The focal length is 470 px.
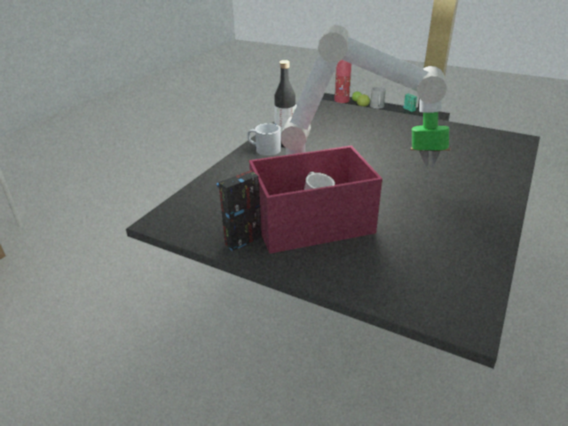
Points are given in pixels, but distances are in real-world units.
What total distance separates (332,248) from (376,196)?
6.97 inches

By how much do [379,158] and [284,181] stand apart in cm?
46.3

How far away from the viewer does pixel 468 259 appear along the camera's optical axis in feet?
3.862

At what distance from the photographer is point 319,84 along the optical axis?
1301mm

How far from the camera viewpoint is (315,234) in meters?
1.218

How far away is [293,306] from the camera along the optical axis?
2200 mm

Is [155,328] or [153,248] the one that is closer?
[155,328]

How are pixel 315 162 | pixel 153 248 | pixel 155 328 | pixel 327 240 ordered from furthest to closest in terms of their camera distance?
pixel 153 248 > pixel 155 328 > pixel 315 162 > pixel 327 240

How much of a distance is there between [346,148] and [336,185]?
0.718 feet

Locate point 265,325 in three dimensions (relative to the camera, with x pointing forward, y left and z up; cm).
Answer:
(210.6, 8.2, -50.4)

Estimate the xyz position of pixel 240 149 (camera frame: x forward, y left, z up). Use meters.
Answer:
(1.717, 0.161, 0.232)

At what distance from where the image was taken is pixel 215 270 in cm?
242.5

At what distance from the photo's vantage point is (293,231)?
1192mm

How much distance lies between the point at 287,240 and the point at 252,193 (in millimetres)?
152

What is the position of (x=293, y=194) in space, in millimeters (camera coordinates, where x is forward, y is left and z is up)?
(1132, -22, 44)

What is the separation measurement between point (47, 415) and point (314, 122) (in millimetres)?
1522

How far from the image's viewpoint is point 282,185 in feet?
4.397

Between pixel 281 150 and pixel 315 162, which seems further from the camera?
pixel 281 150

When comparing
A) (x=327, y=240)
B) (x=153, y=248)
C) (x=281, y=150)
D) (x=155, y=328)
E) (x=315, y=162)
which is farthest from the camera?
(x=153, y=248)

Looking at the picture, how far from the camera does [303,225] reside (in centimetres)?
119.1

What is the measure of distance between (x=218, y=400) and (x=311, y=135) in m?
1.077

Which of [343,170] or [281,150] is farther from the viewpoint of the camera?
[281,150]

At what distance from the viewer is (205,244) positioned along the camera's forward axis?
1246 mm
